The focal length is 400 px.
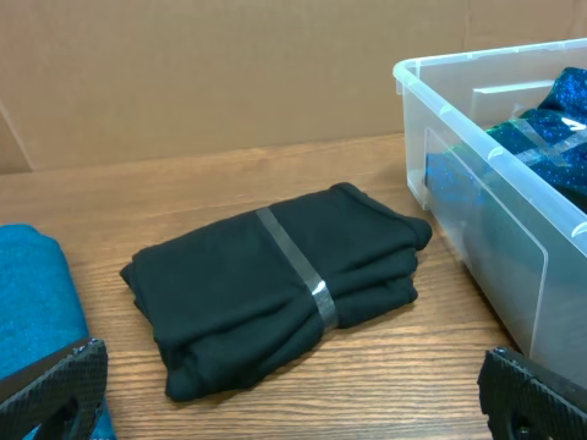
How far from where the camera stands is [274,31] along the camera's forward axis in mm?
533

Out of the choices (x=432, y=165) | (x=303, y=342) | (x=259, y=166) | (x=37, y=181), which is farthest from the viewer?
(x=37, y=181)

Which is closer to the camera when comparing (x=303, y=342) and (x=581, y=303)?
(x=581, y=303)

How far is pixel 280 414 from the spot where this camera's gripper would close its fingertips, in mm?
184

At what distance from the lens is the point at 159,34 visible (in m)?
0.533

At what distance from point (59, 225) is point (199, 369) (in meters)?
0.340

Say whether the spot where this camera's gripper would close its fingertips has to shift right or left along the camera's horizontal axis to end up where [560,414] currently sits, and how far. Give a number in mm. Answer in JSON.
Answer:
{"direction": "right", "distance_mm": 46}

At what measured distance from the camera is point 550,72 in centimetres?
42.3

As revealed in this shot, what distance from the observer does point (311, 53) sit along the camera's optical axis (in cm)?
54.9

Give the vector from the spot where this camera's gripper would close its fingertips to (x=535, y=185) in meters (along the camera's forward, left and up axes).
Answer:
(0.105, -0.123, 0.052)

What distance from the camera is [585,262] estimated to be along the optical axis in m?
0.175

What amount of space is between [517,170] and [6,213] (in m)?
0.598

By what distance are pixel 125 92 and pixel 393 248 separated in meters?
0.461

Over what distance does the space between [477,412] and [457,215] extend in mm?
153

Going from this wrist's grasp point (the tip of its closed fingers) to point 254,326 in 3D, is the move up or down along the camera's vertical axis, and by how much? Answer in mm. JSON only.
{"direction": "down", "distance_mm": 39}

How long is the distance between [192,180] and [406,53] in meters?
0.346

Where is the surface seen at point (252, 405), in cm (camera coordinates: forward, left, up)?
(26.2, 2.7, -12.3)

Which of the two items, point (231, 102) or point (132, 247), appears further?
point (231, 102)

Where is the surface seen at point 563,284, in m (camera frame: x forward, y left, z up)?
(0.199, -0.137, -0.033)

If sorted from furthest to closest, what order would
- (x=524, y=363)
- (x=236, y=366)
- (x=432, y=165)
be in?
(x=432, y=165) > (x=236, y=366) > (x=524, y=363)

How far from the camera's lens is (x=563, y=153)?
0.361 m

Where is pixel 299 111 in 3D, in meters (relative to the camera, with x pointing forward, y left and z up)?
(0.594, -0.008, 0.162)

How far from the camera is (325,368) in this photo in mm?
279

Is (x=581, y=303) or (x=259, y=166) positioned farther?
(x=259, y=166)

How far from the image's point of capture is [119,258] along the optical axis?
1.360ft

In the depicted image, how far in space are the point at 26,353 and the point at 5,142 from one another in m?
0.499

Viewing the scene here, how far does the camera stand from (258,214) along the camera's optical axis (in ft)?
1.246
